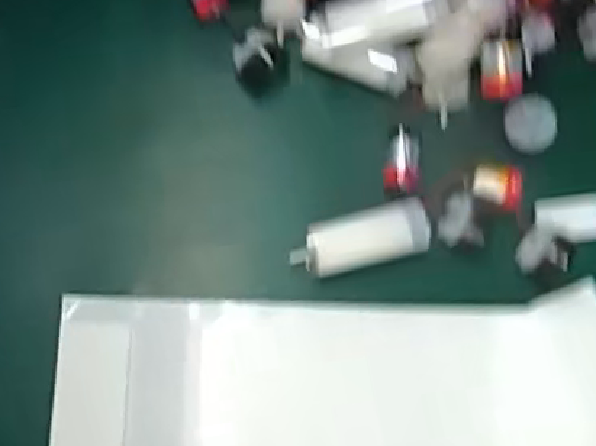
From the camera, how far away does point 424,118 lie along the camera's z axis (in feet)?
1.244

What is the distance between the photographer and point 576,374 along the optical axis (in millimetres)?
390

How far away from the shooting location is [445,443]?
0.387 metres

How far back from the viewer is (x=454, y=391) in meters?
0.396

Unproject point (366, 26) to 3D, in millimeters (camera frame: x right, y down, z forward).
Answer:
(28, -81, 343)

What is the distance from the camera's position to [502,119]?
14.53 inches

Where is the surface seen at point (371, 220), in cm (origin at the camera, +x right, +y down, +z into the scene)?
(3.0, -0.1, 34.6)

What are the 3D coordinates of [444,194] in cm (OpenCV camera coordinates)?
(6.2, -1.2, 35.6)

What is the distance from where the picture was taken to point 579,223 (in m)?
0.367

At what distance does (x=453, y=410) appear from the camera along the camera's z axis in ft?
1.288

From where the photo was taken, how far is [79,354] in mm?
337

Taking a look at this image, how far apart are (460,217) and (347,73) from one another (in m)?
0.081

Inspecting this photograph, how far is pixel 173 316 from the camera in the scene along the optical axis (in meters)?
0.344
